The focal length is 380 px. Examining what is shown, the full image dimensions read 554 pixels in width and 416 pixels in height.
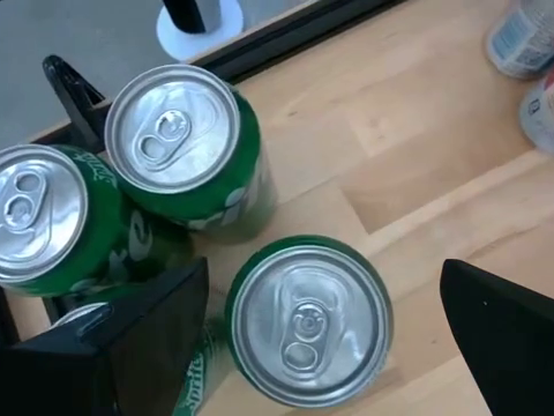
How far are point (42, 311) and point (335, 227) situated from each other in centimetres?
21.8

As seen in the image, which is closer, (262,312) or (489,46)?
(262,312)

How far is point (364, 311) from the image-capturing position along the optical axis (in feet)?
0.46

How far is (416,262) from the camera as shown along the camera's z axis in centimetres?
25.4

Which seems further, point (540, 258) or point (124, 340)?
point (540, 258)

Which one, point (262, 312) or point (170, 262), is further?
point (170, 262)

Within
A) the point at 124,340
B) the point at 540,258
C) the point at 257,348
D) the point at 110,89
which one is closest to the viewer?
the point at 124,340

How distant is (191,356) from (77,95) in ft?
0.77

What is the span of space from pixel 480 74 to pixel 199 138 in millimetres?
232

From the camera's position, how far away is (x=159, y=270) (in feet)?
0.71

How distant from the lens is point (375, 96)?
27.9 centimetres

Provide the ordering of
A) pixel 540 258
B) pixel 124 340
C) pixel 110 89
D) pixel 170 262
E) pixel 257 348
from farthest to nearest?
pixel 110 89 > pixel 540 258 > pixel 170 262 > pixel 257 348 > pixel 124 340

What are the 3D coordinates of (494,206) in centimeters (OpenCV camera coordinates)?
(15.1, -0.1, 25.6)

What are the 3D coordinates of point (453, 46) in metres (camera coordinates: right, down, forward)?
(0.133, -0.122, 0.281)

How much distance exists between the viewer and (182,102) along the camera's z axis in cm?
15.1

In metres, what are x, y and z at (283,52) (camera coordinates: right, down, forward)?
(0.005, -0.117, 0.283)

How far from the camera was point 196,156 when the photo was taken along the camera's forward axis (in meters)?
0.15

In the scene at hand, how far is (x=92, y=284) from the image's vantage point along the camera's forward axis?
165 mm

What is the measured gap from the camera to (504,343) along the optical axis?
0.08 meters

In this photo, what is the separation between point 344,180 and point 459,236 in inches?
3.45

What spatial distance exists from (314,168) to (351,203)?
3.7cm

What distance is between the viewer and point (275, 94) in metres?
0.29

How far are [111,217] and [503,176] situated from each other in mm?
252
